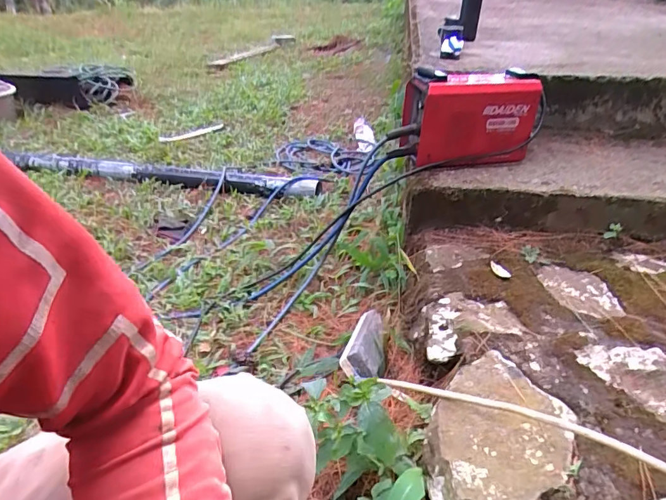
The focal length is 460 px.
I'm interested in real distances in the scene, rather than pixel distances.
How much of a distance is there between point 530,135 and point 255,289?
0.74 meters

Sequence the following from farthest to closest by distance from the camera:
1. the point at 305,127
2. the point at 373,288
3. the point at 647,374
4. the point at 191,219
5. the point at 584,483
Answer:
the point at 305,127, the point at 191,219, the point at 373,288, the point at 647,374, the point at 584,483

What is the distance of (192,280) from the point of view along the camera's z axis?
120.0 cm

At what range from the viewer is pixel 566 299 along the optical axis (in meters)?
0.79

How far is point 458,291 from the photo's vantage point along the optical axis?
2.644 ft

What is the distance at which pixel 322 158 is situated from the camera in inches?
76.71

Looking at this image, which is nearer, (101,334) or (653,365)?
(101,334)

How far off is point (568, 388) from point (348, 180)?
1.11m

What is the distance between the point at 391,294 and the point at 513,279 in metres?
0.26

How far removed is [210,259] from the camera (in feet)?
4.24

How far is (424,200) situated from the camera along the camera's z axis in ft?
3.15

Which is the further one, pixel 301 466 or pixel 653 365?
pixel 653 365

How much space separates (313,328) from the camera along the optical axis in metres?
0.99

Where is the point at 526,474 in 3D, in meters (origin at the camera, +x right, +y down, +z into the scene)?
(0.217, 0.251, 0.510)

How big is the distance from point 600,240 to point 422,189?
37.4cm

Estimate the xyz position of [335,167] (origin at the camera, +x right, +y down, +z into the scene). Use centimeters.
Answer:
(1.0, -32.3, 179.3)

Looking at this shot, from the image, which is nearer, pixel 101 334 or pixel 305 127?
pixel 101 334

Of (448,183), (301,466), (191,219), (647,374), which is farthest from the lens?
(191,219)

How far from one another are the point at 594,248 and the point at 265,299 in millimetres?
720

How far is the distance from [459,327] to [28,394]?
0.61 metres

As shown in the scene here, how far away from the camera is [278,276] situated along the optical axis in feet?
3.75

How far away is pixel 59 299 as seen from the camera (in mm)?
219

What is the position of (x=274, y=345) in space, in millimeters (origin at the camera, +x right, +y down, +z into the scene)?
(-125, 205, 979)
